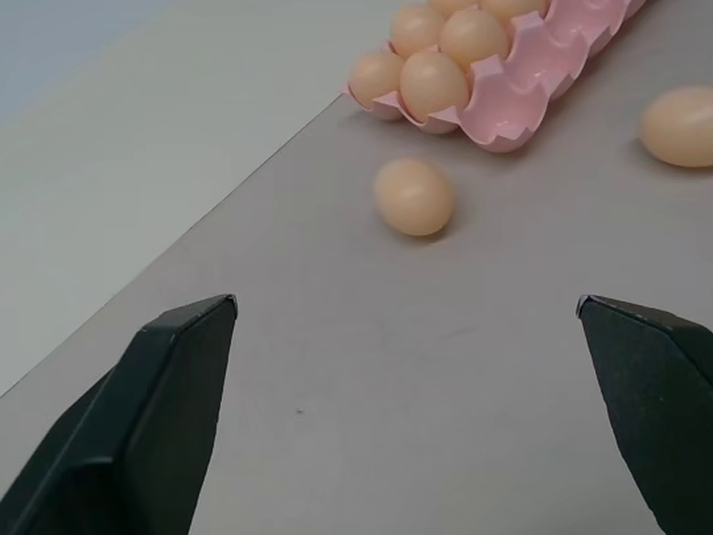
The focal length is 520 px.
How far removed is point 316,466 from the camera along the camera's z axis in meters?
0.217

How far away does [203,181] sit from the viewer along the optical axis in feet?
1.226

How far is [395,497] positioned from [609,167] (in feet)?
0.648

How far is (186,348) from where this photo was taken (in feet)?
0.245

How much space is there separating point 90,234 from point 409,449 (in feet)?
0.942

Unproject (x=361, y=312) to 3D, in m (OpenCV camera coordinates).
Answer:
(0.002, 0.023, 0.261)

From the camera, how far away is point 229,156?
0.385 m

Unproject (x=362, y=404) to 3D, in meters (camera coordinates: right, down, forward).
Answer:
(0.003, 0.061, 0.229)

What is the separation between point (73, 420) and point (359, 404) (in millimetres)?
176

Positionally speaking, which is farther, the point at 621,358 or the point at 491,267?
the point at 491,267

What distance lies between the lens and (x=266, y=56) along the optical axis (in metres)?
0.465

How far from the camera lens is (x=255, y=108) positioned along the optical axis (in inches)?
16.34

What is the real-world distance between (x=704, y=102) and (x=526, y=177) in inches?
3.39

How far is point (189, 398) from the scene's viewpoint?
0.075 meters

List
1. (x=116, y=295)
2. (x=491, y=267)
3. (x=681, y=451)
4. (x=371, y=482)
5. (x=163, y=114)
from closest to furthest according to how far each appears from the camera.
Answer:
(x=681, y=451) → (x=371, y=482) → (x=491, y=267) → (x=116, y=295) → (x=163, y=114)

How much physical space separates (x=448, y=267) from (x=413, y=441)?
0.091 meters

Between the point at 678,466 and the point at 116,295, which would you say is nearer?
the point at 678,466

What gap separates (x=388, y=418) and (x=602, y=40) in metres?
0.250

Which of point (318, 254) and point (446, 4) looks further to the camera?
point (446, 4)

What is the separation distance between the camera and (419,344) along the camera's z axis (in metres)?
0.240

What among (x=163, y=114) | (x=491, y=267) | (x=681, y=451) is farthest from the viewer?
(x=163, y=114)

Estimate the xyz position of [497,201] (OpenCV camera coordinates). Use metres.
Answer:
(0.075, -0.035, 0.280)

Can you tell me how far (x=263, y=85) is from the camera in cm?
43.5
